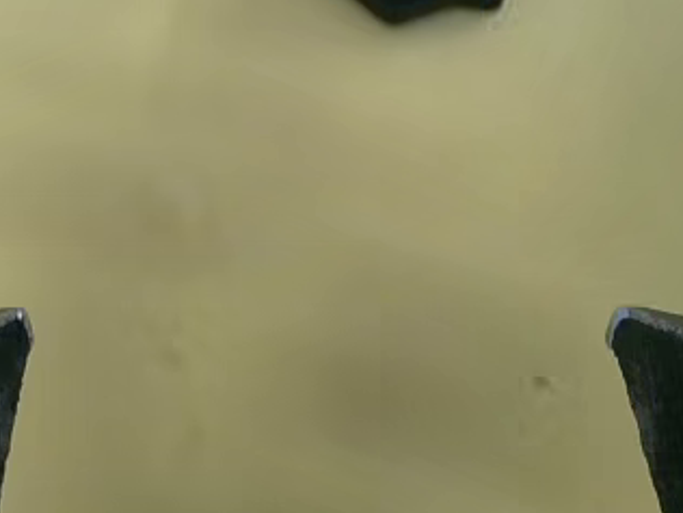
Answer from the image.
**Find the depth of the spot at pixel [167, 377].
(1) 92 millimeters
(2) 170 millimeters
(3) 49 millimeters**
2

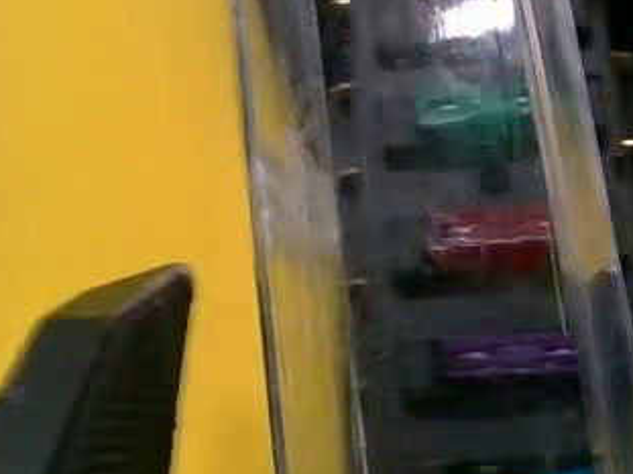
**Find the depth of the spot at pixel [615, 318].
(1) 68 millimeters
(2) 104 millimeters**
2

